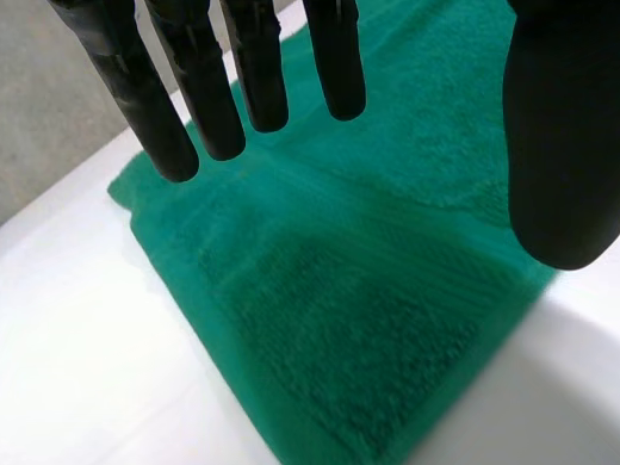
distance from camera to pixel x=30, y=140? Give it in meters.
0.620m.
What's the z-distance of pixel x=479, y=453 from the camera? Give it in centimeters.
12.6cm.
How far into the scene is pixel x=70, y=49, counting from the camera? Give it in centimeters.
59.9cm.
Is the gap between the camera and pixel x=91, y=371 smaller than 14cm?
Nope.
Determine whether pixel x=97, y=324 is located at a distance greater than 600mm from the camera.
Nope.
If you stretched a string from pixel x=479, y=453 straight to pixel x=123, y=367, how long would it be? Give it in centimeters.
17.1cm.
